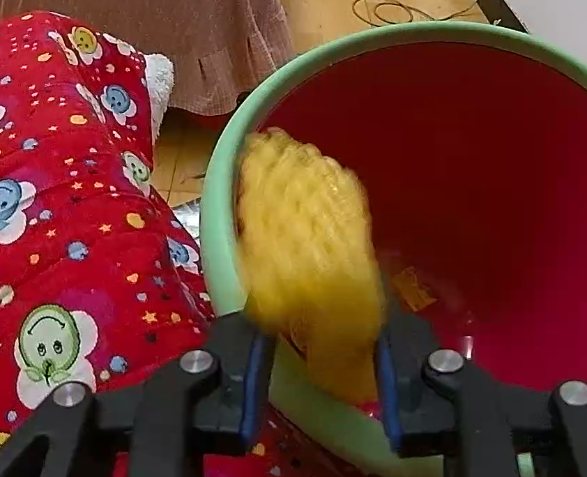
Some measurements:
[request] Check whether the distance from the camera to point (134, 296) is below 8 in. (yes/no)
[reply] Yes
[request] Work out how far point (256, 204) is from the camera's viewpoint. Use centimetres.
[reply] ~10.7 cm
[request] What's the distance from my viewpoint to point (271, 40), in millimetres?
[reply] ~719 mm
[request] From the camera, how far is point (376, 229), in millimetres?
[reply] ~357 mm
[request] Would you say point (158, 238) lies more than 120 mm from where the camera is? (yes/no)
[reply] Yes
